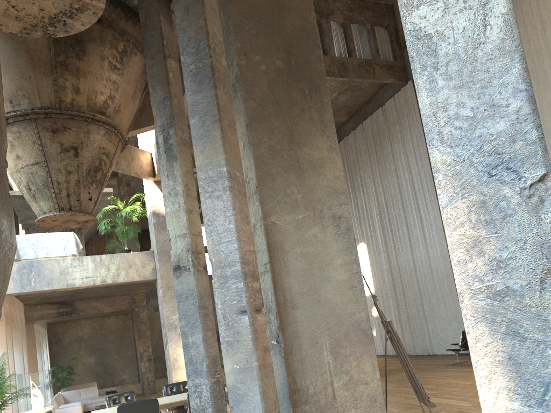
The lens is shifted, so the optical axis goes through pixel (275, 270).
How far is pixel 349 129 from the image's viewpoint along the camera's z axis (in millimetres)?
18686

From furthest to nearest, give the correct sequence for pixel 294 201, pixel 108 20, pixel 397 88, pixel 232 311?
pixel 397 88
pixel 108 20
pixel 294 201
pixel 232 311

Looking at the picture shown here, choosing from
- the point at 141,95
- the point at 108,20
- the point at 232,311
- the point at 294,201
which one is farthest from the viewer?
the point at 141,95

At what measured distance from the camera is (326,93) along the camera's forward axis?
5.57 metres

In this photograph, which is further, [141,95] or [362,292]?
[141,95]

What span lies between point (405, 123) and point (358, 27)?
4795mm

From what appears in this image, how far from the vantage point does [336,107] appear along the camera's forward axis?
57.3ft

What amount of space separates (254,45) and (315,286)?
279cm

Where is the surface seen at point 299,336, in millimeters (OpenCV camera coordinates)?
(254, 685, 4911)

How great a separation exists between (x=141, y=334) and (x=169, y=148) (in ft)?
43.0

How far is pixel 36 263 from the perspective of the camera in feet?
35.3

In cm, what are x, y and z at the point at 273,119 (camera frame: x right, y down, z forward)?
(-2, -167, 525)

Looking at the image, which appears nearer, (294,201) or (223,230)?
(223,230)

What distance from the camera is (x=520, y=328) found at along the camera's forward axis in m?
1.40

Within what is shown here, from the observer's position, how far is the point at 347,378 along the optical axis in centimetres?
502

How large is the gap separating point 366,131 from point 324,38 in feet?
13.2

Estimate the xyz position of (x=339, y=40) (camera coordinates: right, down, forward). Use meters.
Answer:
(2.03, -7.26, 14.92)

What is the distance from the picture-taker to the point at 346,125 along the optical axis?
1884 cm

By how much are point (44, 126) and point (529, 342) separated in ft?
21.3

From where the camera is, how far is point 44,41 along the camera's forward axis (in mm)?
5967

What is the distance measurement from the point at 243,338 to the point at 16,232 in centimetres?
1815

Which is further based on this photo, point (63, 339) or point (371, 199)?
point (63, 339)

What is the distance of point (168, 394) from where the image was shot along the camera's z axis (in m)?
9.46
